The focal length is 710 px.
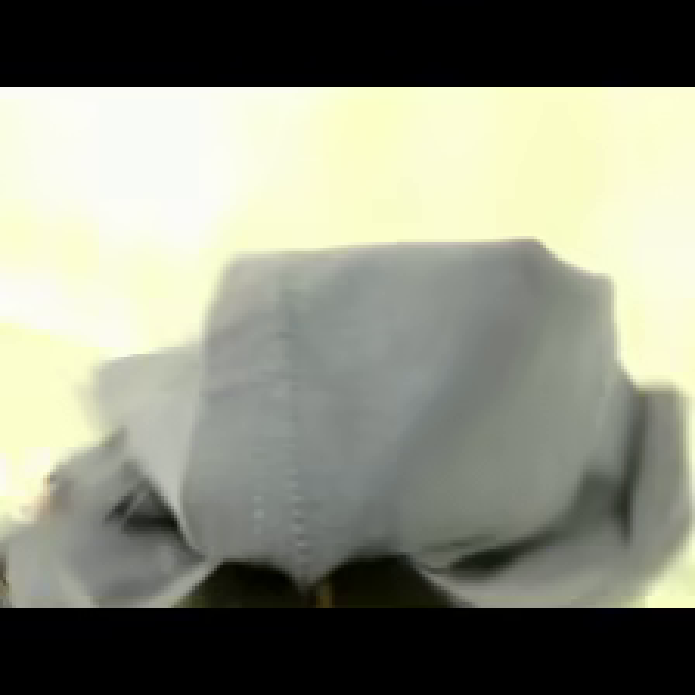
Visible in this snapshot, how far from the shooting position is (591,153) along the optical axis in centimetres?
26.4

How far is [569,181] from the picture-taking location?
0.884 feet

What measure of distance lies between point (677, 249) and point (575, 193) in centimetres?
4.3

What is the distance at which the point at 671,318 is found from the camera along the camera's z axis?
24.9 centimetres

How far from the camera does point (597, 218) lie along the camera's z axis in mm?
263

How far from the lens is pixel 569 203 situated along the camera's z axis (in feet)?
0.885

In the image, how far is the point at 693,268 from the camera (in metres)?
0.244

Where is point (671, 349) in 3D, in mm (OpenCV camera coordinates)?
(129, -13, 250)

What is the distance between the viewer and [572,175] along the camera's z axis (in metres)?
0.269

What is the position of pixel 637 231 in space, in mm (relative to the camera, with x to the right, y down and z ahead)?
(120, -55, 254)

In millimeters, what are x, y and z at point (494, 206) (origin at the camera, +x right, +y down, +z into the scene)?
(79, -73, 290)

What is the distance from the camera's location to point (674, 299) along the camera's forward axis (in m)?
0.248

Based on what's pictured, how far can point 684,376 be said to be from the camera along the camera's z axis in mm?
248

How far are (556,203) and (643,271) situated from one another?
0.140 ft
